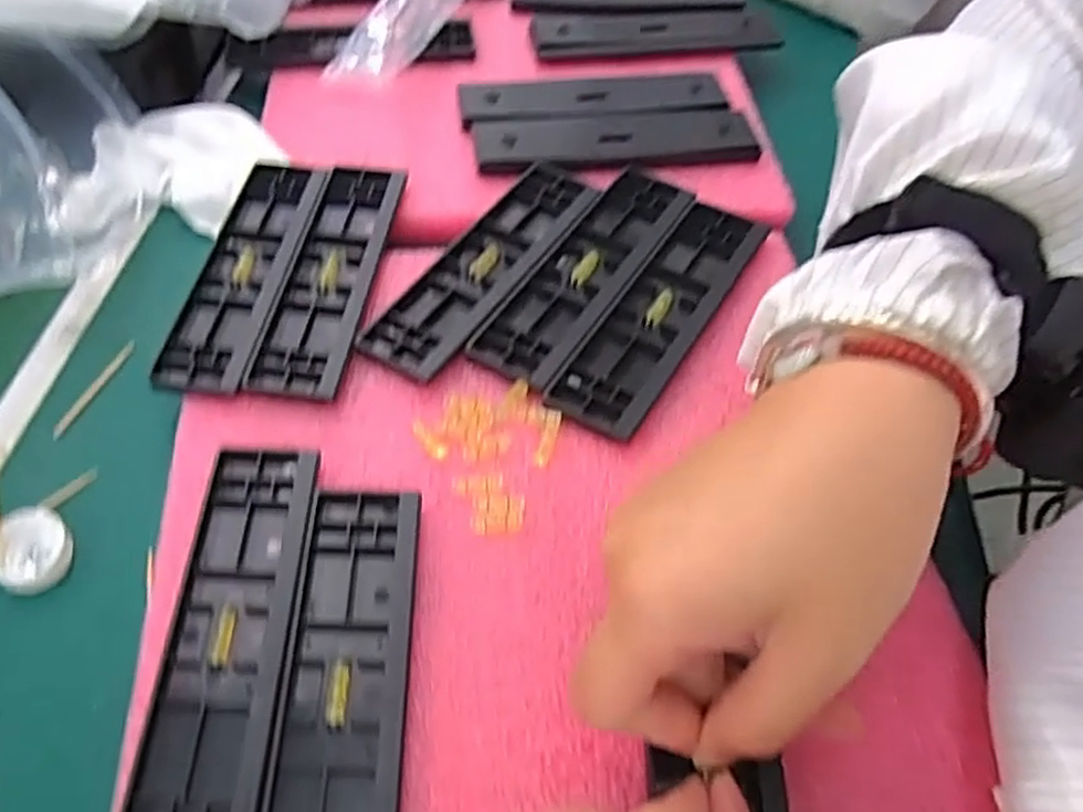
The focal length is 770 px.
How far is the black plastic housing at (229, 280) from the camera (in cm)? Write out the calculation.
Edge pixels: (292, 167), (188, 393)
Real size: about 12.3 cm
Apparent size = sqrt((292 - 188)^2 + (393 - 167)^2) = 249 px
Distance from the camera = focal length * real size / apparent size = 770 * 12.3 / 249 = 38.0 cm
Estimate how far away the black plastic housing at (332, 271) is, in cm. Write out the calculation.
Edge pixels: (377, 170), (285, 397)
Real size: about 12.0 cm
Apparent size = sqrt((377 - 285)^2 + (397 - 170)^2) = 245 px
Distance from the camera = focal length * real size / apparent size = 770 * 12.0 / 245 = 37.7 cm
